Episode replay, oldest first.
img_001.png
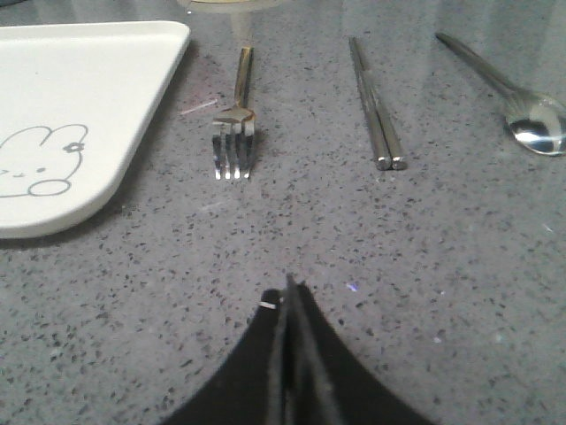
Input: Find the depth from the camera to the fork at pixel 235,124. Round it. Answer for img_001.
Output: The camera is 23 centimetres from the fork at pixel 235,124.
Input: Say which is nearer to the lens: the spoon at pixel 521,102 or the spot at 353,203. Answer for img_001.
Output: The spot at 353,203 is the nearer one.
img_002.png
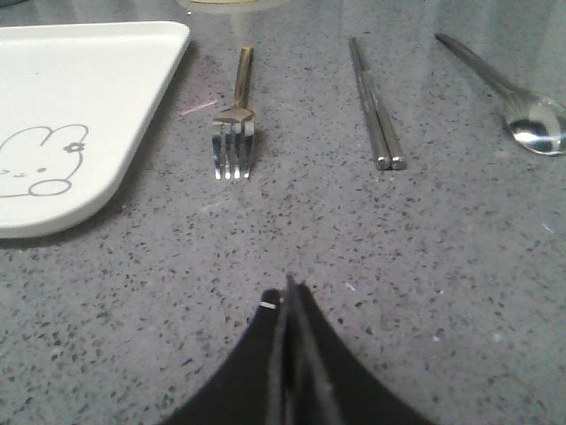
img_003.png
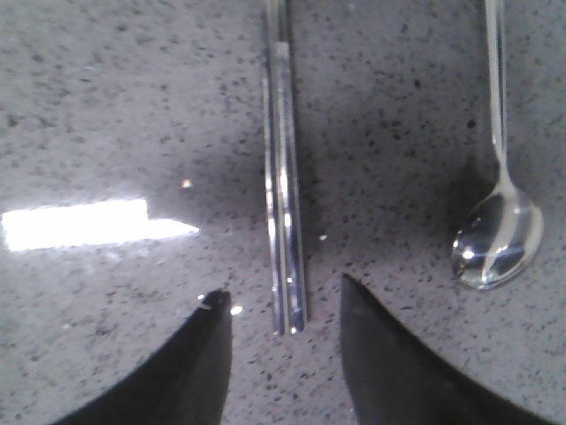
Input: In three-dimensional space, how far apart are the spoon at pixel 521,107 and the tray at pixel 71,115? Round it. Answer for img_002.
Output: The distance is about 27 centimetres.
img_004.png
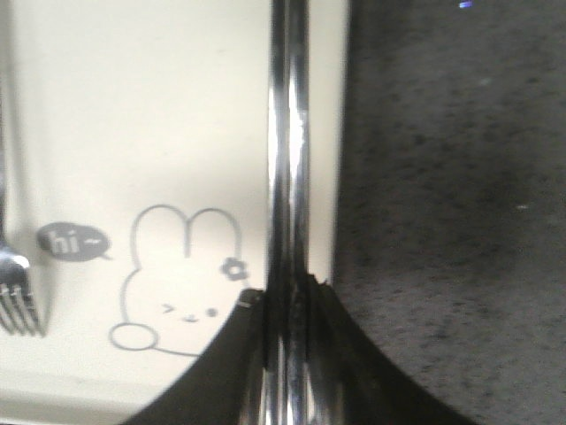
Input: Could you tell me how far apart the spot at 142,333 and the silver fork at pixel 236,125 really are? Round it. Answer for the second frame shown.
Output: Best guess: 12 centimetres.
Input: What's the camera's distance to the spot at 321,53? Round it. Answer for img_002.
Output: I'd estimate 35 centimetres.
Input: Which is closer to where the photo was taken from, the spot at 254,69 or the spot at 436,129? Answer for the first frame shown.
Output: The spot at 436,129 is the nearer one.
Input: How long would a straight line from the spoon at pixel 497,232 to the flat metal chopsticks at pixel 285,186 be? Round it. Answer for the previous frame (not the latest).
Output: About 9 centimetres.
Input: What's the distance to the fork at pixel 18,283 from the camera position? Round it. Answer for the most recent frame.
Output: About 19 centimetres from the camera.
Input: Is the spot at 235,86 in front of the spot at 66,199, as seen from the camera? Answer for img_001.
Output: nope
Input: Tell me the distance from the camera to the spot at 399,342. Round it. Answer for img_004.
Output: About 20 centimetres from the camera.
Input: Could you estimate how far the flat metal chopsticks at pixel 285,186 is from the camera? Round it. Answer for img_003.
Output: 17 centimetres.
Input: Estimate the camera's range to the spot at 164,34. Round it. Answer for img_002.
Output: About 38 centimetres from the camera.
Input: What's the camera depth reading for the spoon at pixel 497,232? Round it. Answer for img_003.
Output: Approximately 17 centimetres.
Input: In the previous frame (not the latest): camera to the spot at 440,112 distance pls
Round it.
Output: Approximately 17 centimetres.
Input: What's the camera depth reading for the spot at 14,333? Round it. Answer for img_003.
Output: Somewhere near 18 centimetres.
